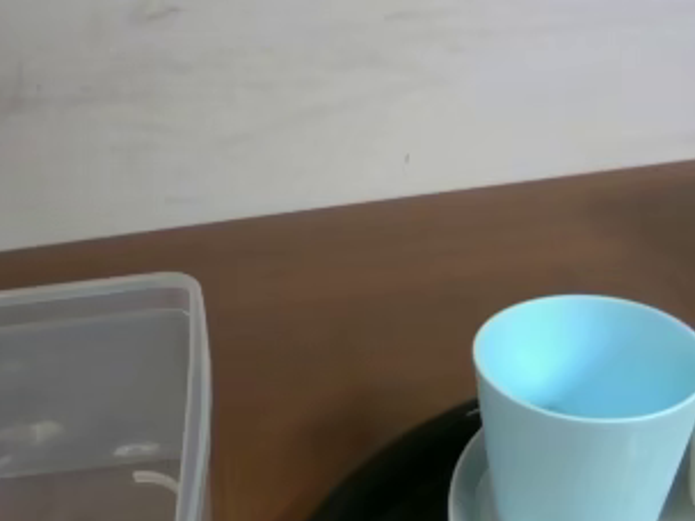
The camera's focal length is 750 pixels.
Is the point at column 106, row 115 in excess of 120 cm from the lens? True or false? False.
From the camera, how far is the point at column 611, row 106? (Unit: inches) Roughly 24.9 in.
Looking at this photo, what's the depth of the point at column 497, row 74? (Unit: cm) Roughly 60.7 cm.
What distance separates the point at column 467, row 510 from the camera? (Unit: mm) Roughly 300 mm.
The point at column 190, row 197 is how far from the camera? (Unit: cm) Roughly 60.8 cm.
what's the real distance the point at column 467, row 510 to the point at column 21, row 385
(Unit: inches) Roughly 8.2 in.
